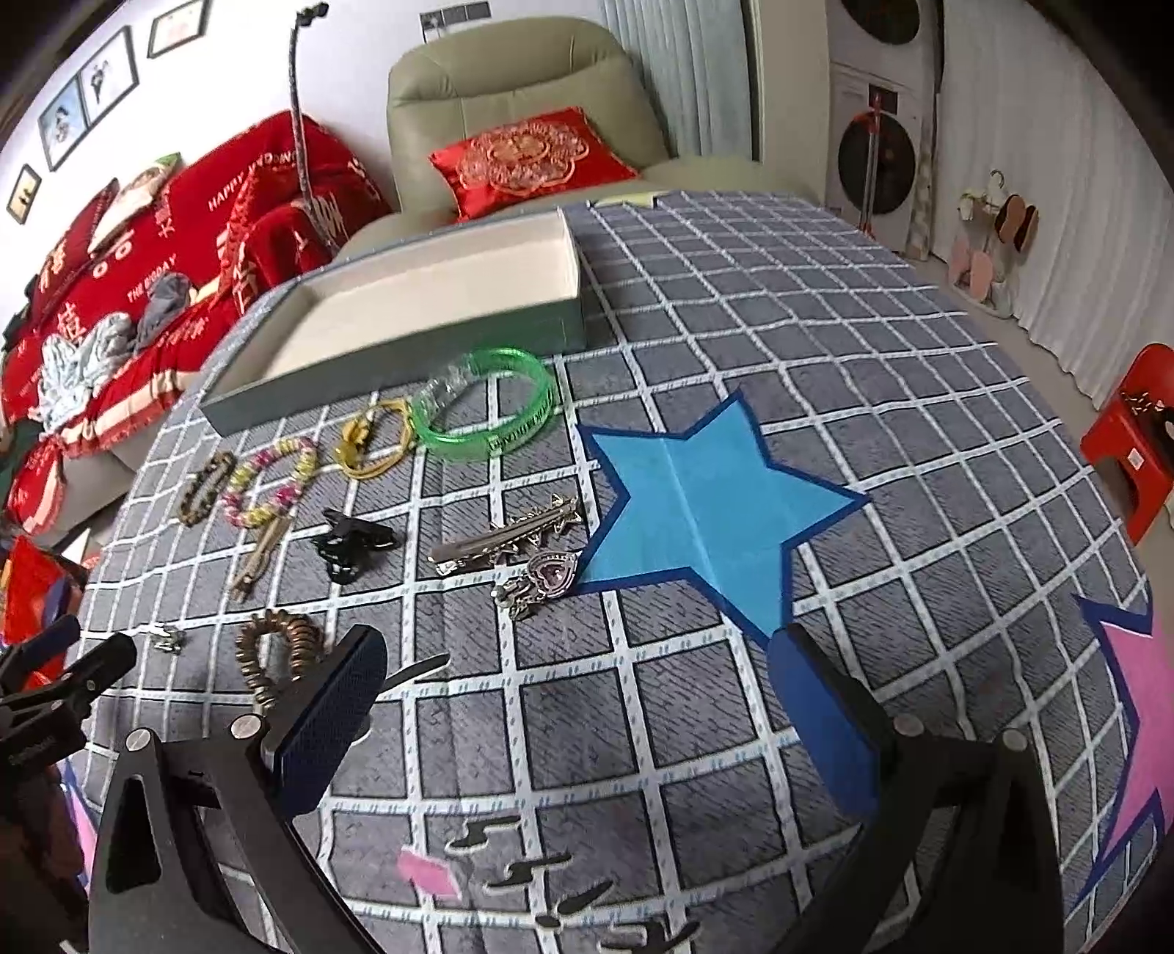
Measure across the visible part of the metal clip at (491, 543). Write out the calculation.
True size ≈ 6.3 cm
Opposite edges: (435, 568), (578, 506)
Size in pixels = √((578 − 435)² + (568 − 506)²) = 156 px
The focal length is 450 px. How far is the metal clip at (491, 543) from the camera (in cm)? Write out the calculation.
Depth = focal length × true size ÷ size in pixels = 450 × 6.3 ÷ 156 = 18.2 cm
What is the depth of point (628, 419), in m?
0.215
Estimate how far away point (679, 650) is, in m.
0.145
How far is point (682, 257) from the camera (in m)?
0.327
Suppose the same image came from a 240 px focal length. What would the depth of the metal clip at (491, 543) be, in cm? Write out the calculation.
Depth = focal length × true size ÷ size in pixels = 240 × 6.3 ÷ 156 = 9.7 cm
